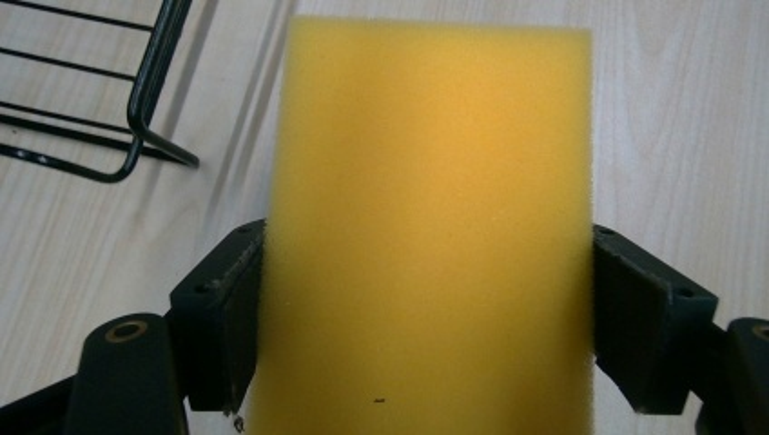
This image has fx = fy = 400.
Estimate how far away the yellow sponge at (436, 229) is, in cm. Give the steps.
Actual size ≈ 6.8 cm
Opposite edges: (269, 226), (590, 233)
Apparent size = √((590 - 269)² + (233 - 226)²) = 321 px
Depth = focal length · actual size / apparent size = 400 · 6.8 / 321 = 8.5 cm
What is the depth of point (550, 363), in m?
0.079
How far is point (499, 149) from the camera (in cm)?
8.2
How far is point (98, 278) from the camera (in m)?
0.152
